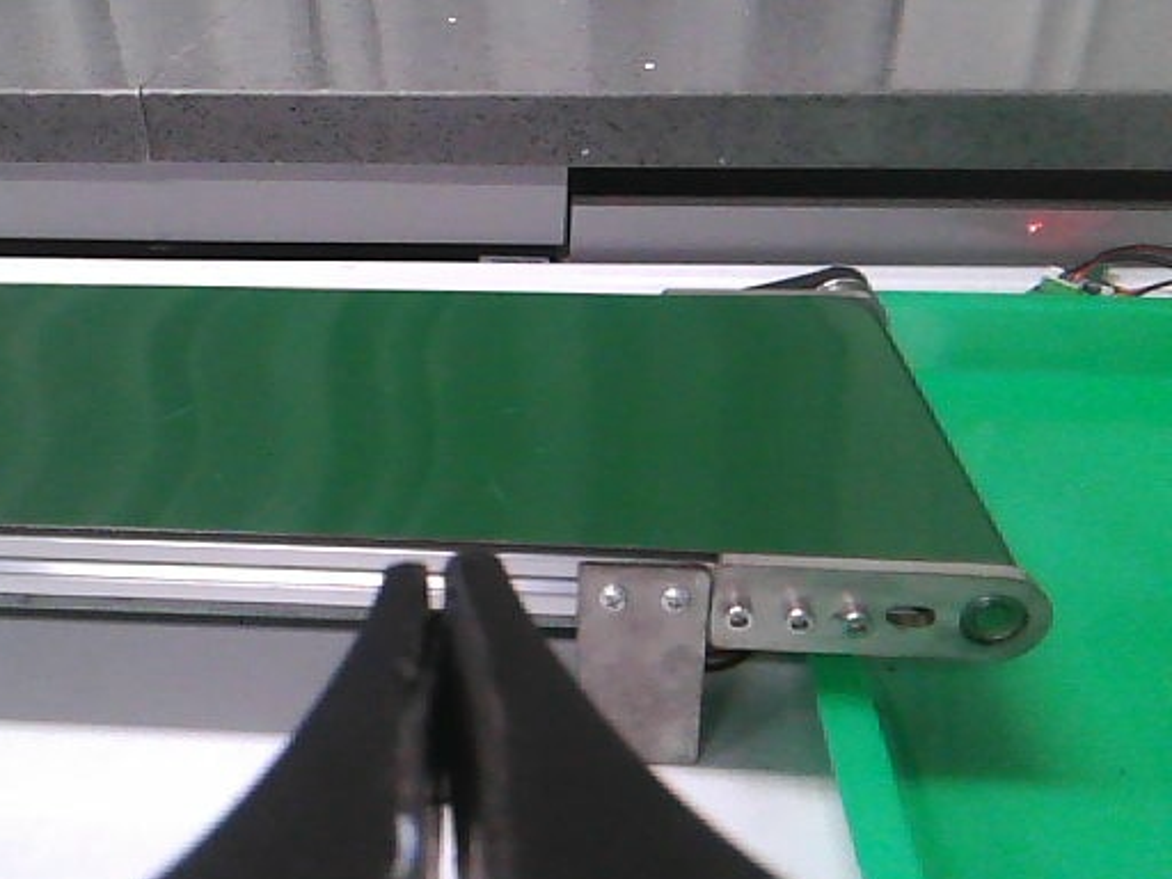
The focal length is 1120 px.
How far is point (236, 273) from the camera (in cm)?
59.3
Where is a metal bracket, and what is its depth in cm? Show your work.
Position in the image: (639, 614)
Edge pixels: (580, 663), (703, 663)
Span in pixels = 703 - 580 = 123 px
True span ≈ 3.1 cm
Depth = focal length · true span / span in pixels = 1120 · 3.1 / 123 = 28.2 cm
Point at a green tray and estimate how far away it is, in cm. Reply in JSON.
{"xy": [1006, 786], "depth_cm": 29.1}
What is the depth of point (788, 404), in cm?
33.9
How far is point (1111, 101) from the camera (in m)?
0.525
